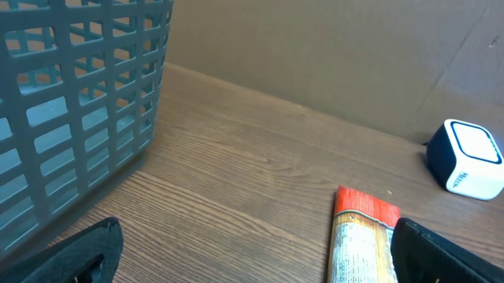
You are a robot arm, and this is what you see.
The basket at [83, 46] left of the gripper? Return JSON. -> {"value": true}
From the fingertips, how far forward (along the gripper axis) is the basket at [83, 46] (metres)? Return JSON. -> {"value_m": 0.112}
